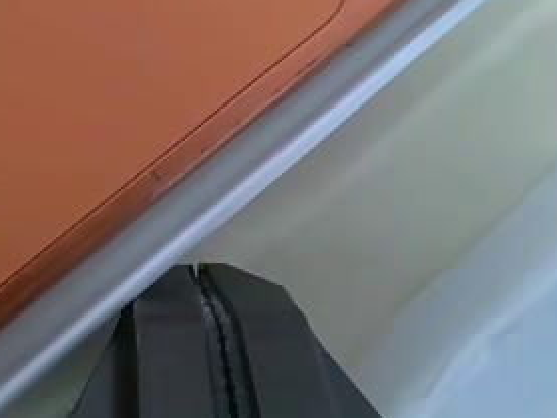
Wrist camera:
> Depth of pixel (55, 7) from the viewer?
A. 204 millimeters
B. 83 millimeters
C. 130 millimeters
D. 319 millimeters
B
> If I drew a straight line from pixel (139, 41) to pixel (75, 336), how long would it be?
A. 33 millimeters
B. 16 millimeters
A
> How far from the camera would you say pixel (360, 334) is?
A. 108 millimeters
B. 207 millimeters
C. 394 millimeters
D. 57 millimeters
A
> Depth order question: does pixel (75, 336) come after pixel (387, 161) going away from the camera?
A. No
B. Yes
A
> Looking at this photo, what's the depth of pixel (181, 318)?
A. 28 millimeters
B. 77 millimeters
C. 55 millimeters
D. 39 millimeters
B
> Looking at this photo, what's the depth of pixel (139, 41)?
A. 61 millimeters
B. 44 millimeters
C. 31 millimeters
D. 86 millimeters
D
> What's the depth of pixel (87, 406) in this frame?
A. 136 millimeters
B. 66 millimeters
B
